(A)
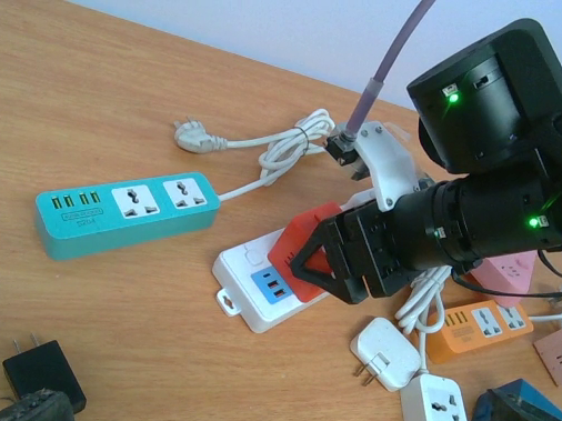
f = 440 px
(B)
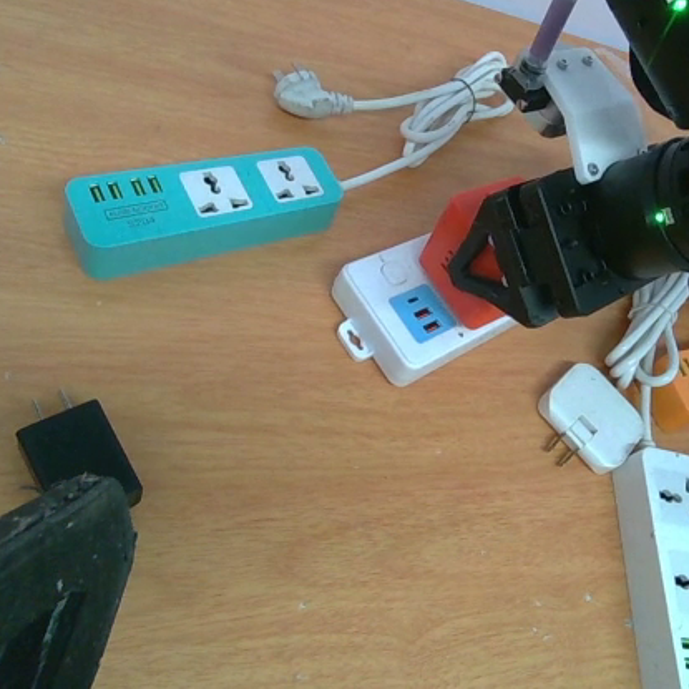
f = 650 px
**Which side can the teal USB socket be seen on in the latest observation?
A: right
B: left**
B: left

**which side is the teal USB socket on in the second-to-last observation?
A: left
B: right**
A: left

